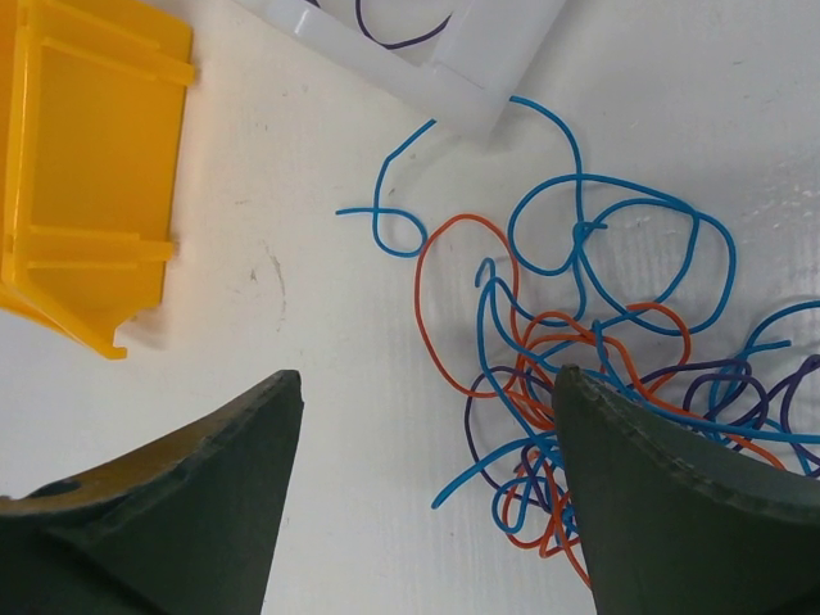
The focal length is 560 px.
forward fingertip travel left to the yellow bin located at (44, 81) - 13 centimeters
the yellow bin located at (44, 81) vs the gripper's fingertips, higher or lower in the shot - higher
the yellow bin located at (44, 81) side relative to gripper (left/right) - left
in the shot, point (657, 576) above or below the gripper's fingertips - below
